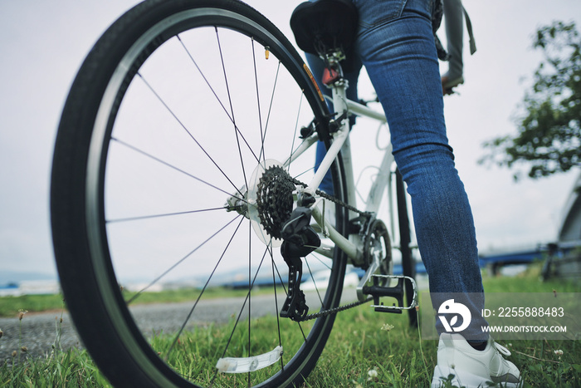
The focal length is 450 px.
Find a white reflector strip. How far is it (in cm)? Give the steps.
Pixel: (249, 362)
Opposite edges: (216, 367), (281, 355)
Apparent size = sqrt((281 - 216)^2 + (367 - 355)^2) = 66 px
Real size ≈ 10.0 cm
Depth = focal length * real size / apparent size = 450 * 10.0 / 66 = 68.2 cm
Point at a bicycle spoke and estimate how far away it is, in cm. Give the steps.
Pixel: (231, 110)
Opposite edges: (217, 27), (246, 190)
Apparent size = sqrt((246 - 217)^2 + (190 - 27)^2) = 166 px
Real size ≈ 28.3 cm
Depth = focal length * real size / apparent size = 450 * 28.3 / 166 = 76.7 cm
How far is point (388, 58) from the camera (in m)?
0.817
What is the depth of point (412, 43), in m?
0.804
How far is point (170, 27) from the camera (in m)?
0.616
